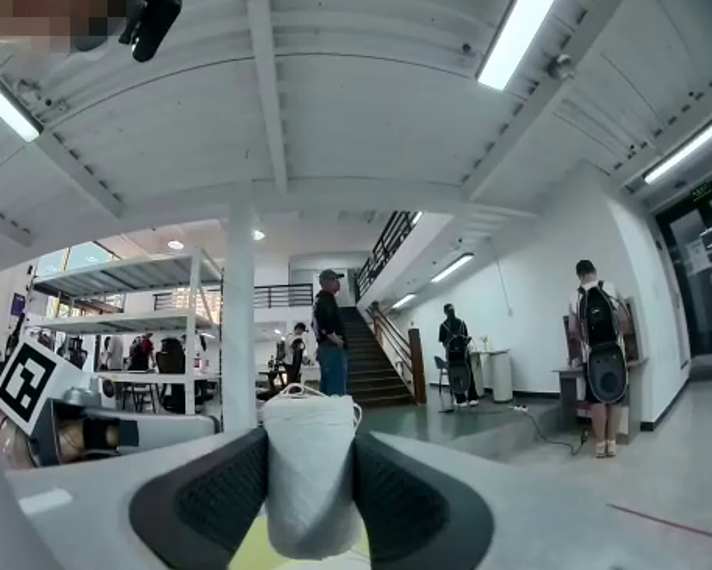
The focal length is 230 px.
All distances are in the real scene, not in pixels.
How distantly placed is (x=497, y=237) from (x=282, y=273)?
18.459ft

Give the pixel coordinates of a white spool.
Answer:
(312, 483)

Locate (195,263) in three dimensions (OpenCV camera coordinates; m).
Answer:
(-1.059, -0.168, 1.363)

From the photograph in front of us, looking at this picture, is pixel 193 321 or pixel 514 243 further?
pixel 514 243

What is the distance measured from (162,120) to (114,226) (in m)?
1.509

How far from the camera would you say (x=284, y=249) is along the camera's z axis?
6.899 m

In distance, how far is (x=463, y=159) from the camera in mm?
2292

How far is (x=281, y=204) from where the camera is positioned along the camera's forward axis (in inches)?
87.93

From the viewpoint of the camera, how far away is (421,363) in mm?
3851

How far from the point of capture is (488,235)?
3896mm

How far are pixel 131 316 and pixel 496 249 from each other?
469.3 centimetres

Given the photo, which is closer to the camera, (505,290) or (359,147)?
(359,147)

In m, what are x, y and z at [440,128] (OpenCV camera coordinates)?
(0.770, -1.381, 1.929)

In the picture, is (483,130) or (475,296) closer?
(483,130)

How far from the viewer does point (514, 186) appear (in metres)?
2.691

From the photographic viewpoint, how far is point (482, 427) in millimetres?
2104

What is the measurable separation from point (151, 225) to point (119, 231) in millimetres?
465

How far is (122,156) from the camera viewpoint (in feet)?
4.607
